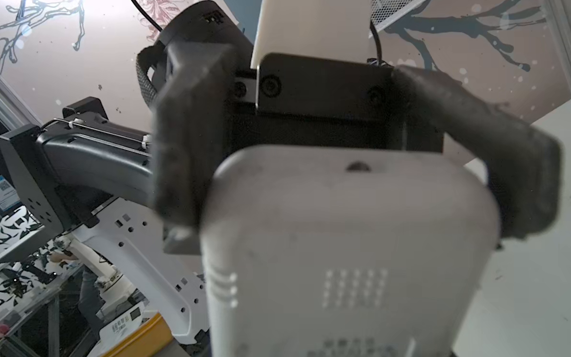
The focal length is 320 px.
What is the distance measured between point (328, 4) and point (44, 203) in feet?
1.208

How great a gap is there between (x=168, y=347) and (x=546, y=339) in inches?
30.56

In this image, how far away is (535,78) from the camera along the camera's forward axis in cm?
61.3

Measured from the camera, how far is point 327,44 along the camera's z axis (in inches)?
4.80

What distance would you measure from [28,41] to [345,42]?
816mm

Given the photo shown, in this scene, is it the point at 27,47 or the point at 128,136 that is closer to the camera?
the point at 128,136

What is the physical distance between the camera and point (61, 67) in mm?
719

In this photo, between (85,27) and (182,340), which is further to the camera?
(85,27)

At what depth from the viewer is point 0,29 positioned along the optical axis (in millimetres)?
708

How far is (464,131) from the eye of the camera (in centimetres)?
6.2

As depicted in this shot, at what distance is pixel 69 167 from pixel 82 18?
1.593 ft

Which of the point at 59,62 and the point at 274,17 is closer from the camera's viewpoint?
the point at 274,17

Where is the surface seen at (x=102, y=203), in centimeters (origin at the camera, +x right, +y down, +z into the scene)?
(-20.8, 2.6, 40.9)

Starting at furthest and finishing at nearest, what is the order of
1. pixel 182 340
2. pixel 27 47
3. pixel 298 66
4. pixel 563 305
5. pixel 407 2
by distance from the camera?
pixel 27 47, pixel 407 2, pixel 182 340, pixel 563 305, pixel 298 66

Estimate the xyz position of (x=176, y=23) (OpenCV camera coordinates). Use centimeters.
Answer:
(-6.0, -8.3, 19.2)

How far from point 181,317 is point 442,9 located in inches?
26.29

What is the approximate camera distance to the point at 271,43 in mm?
123

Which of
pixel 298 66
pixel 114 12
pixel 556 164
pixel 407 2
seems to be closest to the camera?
pixel 556 164

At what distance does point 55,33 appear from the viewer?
2.286ft

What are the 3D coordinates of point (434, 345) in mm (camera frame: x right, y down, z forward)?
(31, 32, 64)

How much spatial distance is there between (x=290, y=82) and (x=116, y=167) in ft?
0.773

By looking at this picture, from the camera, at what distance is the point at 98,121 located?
36.6 cm

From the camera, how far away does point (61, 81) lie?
2.395ft
